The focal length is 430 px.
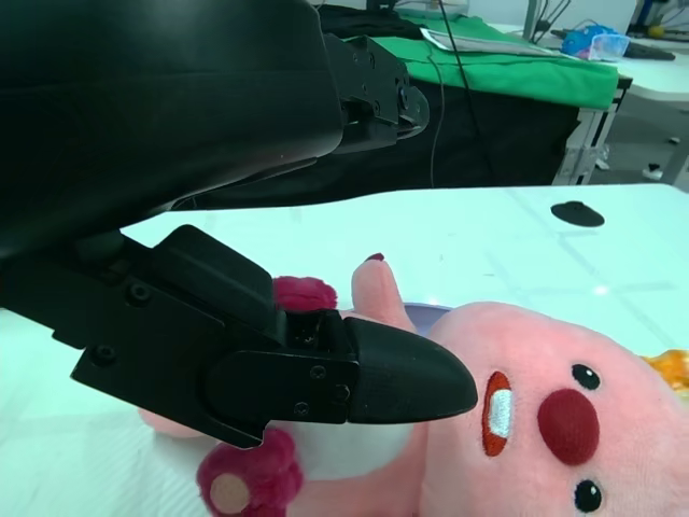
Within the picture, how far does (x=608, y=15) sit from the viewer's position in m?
1.944

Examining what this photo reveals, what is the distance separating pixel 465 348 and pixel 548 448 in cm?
4.3

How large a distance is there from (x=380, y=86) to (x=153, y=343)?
0.097 m

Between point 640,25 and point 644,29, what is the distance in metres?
0.038

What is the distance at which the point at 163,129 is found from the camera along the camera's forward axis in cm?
6.1

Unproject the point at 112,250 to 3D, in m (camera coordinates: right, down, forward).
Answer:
(-0.046, -0.002, 0.083)

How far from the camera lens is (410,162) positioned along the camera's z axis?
0.803 m

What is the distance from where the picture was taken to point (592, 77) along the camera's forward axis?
76.8 centimetres

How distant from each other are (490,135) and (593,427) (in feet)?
2.456

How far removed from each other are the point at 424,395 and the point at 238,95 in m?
0.077

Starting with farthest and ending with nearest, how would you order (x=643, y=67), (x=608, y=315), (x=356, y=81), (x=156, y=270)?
(x=643, y=67) > (x=608, y=315) > (x=356, y=81) > (x=156, y=270)

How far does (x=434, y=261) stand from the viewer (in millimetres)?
400

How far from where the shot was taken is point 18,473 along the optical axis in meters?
0.215

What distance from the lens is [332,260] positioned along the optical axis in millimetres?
396

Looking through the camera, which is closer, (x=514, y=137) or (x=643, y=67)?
(x=514, y=137)

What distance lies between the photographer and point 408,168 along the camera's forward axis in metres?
0.810

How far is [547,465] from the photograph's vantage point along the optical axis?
0.434ft

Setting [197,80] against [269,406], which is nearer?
[197,80]

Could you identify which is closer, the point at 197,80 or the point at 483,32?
the point at 197,80

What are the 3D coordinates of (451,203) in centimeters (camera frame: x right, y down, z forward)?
(12.0, -6.6, 50.8)

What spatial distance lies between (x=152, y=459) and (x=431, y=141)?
2.285 feet

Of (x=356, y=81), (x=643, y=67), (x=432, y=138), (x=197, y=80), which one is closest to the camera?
(x=197, y=80)

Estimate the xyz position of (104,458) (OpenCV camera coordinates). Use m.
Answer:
(-0.130, 0.106, 0.224)
